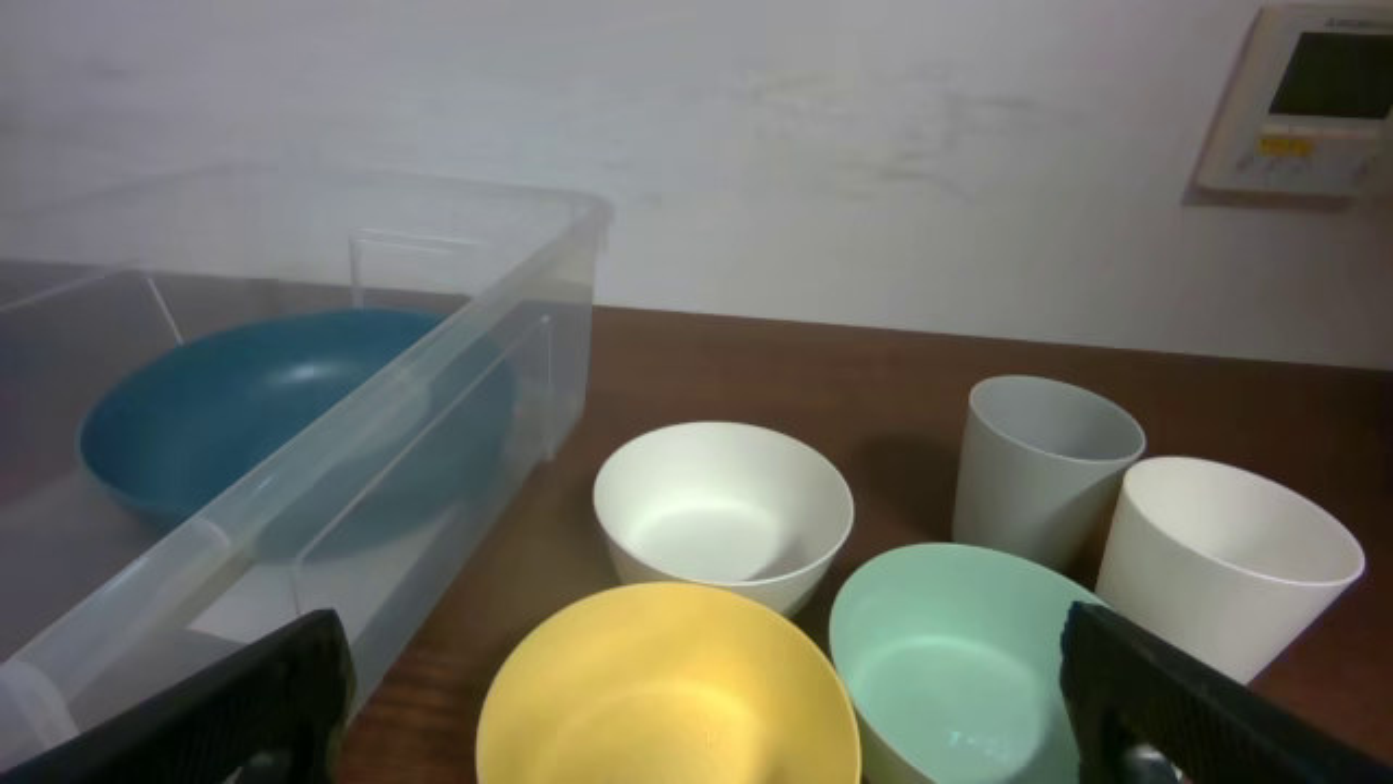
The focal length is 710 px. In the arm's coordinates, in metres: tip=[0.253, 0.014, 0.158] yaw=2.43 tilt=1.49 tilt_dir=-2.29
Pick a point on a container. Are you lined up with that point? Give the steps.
Container: at (466, 231)
Going straight down, the gripper lands: below the picture
Error right in the picture ≈ -0.139 m
Error up in the picture ≈ 0.366 m
Picture right, in the arm's axes = (cos(yaw), sin(yaw)) = (cos(2.43), sin(2.43)) = (-0.757, 0.653)
Picture up, in the arm's axes = (-sin(yaw), cos(yaw)) = (-0.653, -0.757)
Move = error right * picture right + error up * picture up = -0.139 * (-0.757, 0.653) + 0.366 * (-0.653, -0.757) = (-0.134, -0.368) m
Target = tip + move = (0.253, 0.014) + (-0.134, -0.368) = (0.119, -0.354) m
Distance to move = sqrt((-0.134)^2 + (-0.368)^2) = 0.392 m
Lined up (within 0.02 m)? 0.392 >= 0.02, so no
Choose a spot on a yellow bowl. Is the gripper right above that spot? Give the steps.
Yellow bowl: at (664, 687)
Going straight down, the gripper lands: below the picture
Error right in the picture ≈ -0.003 m
Error up in the picture ≈ 0.121 m
Picture right, in the arm's axes = (cos(yaw), sin(yaw)) = (cos(2.43), sin(2.43)) = (-0.757, 0.653)
Picture up, in the arm's axes = (-sin(yaw), cos(yaw)) = (-0.653, -0.757)
Move = error right * picture right + error up * picture up = -0.003 * (-0.757, 0.653) + 0.121 * (-0.653, -0.757) = (-0.077, -0.094) m
Target = tip + move = (0.253, 0.014) + (-0.077, -0.094) = (0.176, -0.080) m
Distance to move = sqrt((-0.077)^2 + (-0.094)^2) = 0.122 m
Lined up (within 0.02 m)? 0.122 >= 0.02, so no
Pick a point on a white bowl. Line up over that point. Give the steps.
White bowl: at (723, 499)
Going straight down, the gripper lands: below the picture
Error right in the picture ≈ 0.025 m
Error up in the picture ≈ 0.239 m
Picture right, in the arm's axes = (cos(yaw), sin(yaw)) = (cos(2.43), sin(2.43)) = (-0.757, 0.653)
Picture up, in the arm's axes = (-sin(yaw), cos(yaw)) = (-0.653, -0.757)
Move = error right * picture right + error up * picture up = 0.025 * (-0.757, 0.653) + 0.239 * (-0.653, -0.757) = (-0.175, -0.165) m
Target = tip + move = (0.253, 0.014) + (-0.175, -0.165) = (0.078, -0.151) m
Distance to move = sqrt((-0.175)^2 + (-0.165)^2) = 0.241 m
Lined up to begin with (within 0.02 m)? 0.241 >= 0.02, so no
